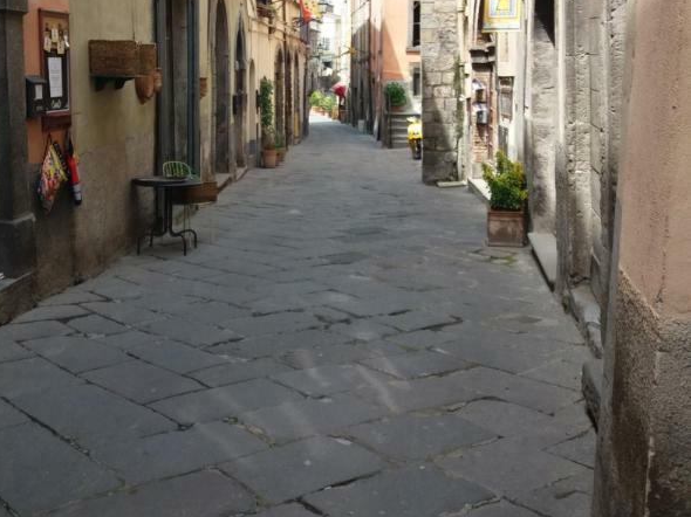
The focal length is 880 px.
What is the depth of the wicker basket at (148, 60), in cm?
687.5
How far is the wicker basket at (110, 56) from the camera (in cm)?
637.1
